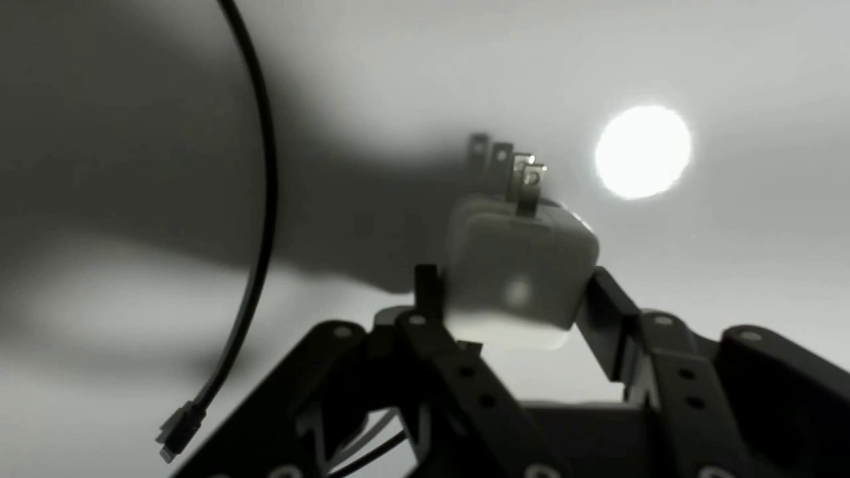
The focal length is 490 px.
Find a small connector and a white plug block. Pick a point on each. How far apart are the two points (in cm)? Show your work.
Small connector: at (181, 425), depth ~ 19.1 cm
White plug block: at (520, 256), depth ~ 14.3 cm
Difference across the image ~ 14.1 cm
Depth difference = 19.1 - 14.3 = 4.8 cm
Distance = sqrt(difference across the image**2 + depth difference**2) = sqrt(14.1**2 + 4.8**2) = 14.9 cm
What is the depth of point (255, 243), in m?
0.170
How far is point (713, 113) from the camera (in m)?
0.168
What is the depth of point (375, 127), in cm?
15.8
